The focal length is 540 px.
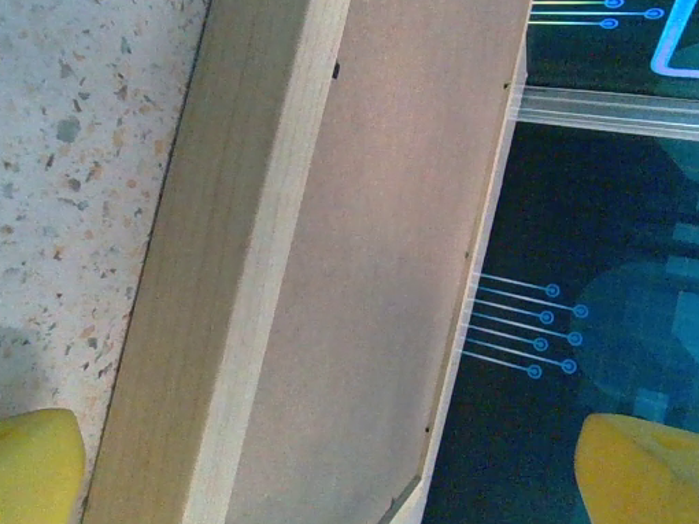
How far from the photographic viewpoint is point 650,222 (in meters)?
0.70

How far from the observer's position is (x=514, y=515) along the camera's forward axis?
697mm

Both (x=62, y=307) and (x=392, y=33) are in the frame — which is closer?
(x=62, y=307)

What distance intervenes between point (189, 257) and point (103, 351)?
0.03m

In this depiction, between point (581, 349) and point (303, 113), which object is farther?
point (581, 349)

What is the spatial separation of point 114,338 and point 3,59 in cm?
5.9

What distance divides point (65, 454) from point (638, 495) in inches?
3.52

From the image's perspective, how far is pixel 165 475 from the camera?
111 millimetres

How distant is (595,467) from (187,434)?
0.08m

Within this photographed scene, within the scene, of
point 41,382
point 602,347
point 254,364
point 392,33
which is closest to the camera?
point 41,382

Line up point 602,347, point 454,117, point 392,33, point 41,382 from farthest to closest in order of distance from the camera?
point 602,347 > point 454,117 > point 392,33 > point 41,382

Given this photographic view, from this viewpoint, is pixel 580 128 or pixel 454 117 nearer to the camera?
pixel 454 117

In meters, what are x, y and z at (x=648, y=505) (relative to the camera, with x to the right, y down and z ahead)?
(0.042, 0.034, 0.078)

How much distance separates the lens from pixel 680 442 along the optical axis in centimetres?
8.1

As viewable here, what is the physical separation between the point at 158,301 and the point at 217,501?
0.05m

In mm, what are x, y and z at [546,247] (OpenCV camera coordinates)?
(266, -20, 739)

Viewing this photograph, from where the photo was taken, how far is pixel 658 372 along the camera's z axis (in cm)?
67.3

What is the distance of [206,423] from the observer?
0.11 meters

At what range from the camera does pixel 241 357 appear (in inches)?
4.53

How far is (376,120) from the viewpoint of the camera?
194mm

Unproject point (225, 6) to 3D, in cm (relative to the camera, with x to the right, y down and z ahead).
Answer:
(-2.8, -5.7, 11.5)

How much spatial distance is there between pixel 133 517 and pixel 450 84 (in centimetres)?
23.4

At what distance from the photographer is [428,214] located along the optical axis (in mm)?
284
